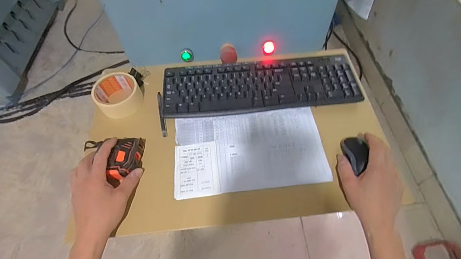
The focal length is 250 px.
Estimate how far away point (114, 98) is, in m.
0.521
